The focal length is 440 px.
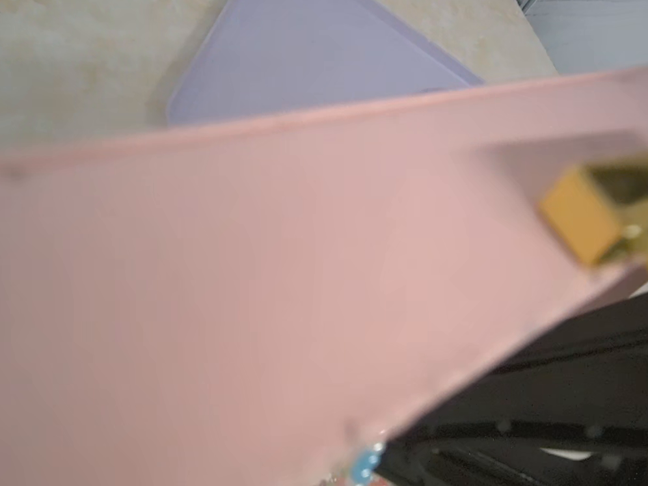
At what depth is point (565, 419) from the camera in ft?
0.226

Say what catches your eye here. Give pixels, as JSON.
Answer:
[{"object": "open lid", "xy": [83, 310]}]

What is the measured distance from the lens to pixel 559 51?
26.25 inches

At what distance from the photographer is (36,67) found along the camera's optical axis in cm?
29.7

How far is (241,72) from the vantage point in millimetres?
372

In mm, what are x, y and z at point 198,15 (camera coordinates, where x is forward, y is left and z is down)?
(381, 102, -167)

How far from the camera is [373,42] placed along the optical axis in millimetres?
479

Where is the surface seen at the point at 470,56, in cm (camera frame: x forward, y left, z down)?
(55.5, -17.1, -19.9)

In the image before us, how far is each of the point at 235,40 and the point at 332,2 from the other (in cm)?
13.8

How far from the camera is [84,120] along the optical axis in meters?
0.294

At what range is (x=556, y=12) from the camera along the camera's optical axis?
65.9cm

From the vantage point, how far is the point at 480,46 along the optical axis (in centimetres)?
57.3
